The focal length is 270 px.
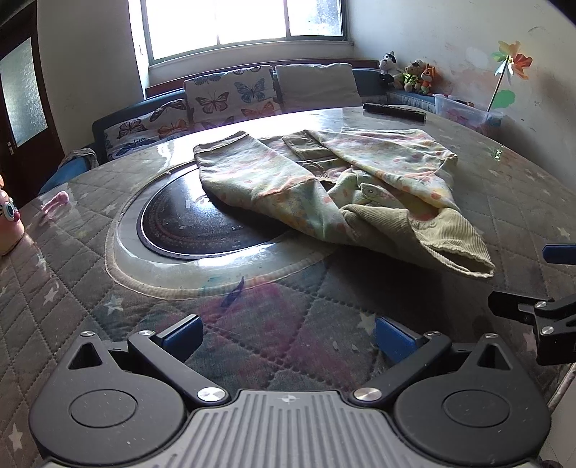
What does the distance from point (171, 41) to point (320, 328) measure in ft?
9.211

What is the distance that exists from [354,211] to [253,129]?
411 mm

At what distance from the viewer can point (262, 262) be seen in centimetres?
20.8

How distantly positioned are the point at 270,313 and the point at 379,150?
282 millimetres

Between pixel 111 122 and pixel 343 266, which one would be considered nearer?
pixel 343 266

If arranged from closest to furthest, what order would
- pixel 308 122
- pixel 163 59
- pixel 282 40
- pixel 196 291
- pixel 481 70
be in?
pixel 196 291 → pixel 308 122 → pixel 481 70 → pixel 163 59 → pixel 282 40

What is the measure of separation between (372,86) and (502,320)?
7.145ft

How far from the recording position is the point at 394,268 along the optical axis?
0.625ft

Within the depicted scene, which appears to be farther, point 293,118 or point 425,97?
point 425,97

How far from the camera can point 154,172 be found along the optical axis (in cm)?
38.0

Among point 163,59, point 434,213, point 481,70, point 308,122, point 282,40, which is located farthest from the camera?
point 282,40

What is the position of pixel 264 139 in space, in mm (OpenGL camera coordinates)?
(-45, 189, -417)

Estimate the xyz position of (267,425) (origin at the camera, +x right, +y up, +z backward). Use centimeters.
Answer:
(-0.5, -3.9, -5.1)

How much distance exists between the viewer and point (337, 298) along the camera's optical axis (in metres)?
0.175

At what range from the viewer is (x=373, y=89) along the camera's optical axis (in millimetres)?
1773

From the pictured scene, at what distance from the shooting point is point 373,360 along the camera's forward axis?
139 mm

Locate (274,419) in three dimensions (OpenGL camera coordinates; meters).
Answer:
(-0.004, -0.038, -0.054)

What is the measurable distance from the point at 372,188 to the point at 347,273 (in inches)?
4.01

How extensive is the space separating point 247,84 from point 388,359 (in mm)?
1797

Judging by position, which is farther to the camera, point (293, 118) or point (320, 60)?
point (320, 60)

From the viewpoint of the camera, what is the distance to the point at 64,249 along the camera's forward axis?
9.80 inches

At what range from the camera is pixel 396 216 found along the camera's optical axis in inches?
5.85

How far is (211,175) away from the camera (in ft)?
1.097
